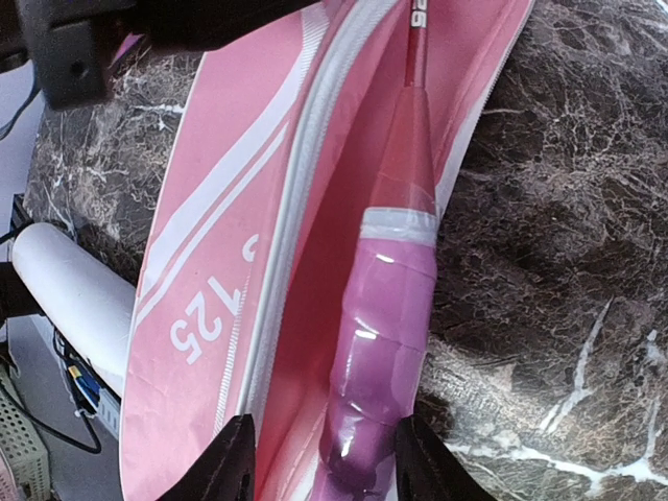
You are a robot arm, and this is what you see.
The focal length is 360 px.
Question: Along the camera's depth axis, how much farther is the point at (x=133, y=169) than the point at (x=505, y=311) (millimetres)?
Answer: 109

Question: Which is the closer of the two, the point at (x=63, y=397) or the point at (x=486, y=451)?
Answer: point at (x=486, y=451)

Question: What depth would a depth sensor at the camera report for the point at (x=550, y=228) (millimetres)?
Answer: 138

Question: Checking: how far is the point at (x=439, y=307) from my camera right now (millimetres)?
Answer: 161

